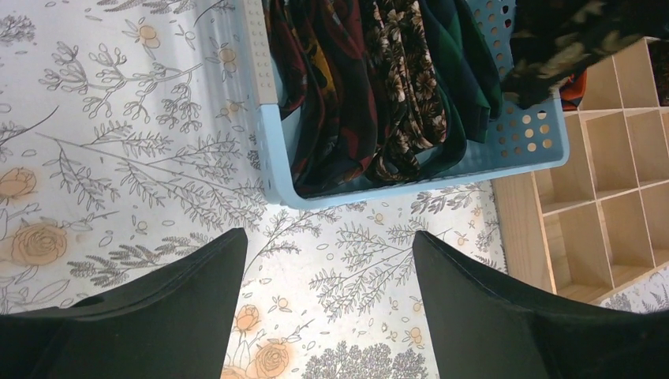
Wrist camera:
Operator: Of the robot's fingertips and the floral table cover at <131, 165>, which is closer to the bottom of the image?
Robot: the robot's fingertips
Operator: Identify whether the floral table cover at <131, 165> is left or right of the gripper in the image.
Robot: left
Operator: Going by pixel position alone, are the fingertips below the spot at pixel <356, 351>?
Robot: no
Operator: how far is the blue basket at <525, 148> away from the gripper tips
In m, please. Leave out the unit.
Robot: 0.29
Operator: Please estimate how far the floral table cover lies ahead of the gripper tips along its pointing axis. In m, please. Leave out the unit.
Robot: 0.08
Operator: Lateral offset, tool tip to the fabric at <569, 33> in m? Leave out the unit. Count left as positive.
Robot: -0.18
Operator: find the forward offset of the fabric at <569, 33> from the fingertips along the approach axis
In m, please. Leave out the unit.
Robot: 0.18
